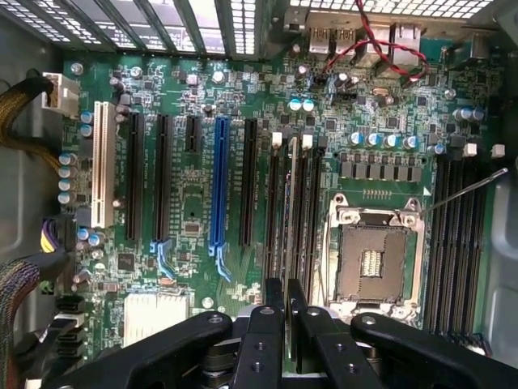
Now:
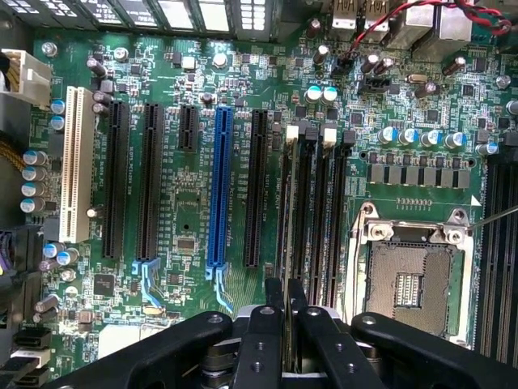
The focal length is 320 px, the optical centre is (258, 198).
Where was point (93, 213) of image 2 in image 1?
[117, 204]
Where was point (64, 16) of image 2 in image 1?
[90, 43]
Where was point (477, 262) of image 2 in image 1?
[427, 241]
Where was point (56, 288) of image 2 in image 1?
[87, 264]
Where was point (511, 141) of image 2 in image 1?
[455, 143]
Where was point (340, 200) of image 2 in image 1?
[316, 192]
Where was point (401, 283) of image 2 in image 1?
[366, 258]
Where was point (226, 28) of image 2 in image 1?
[222, 51]
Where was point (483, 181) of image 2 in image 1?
[433, 176]
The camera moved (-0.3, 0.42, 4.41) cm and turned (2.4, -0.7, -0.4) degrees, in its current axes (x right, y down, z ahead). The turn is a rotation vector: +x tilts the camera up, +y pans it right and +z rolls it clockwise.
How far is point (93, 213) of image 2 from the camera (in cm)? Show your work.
Same point in image 1: (117, 204)
Lens distortion: small
With the camera's turn undone = (117, 204) rotated by (-2.4, 0.7, 0.4) degrees = (121, 216)
Shift in x = 121 − 93 = 28 px
Pixels from centre = 121 − 258 = -137 px
Depth = (focal length × move right − pixels from centre × move ahead) ÷ shift = (320 × (-0.3) − (-137) × 4.41) ÷ 28 = (-96 − (-604.17)) ÷ 28 = 508.17 ÷ 28 = 18.1 cm
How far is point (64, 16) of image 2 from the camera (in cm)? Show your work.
Same point in image 1: (90, 43)
Lens distortion: small
With the camera's turn undone = (90, 43) rotated by (-2.4, 0.7, 0.4) degrees = (99, 59)
Shift in y = 59 − 16 = 43 px
Pixels from centre = 59 − 198 = -139 px
Depth = (focal length × move down − pixels from centre × move ahead) ÷ shift = (320 × 0.42 − (-139) × 4.41) ÷ 43 = (134.4 − (-612.99)) ÷ 43 = 747.39 ÷ 43 = 17.4 cm
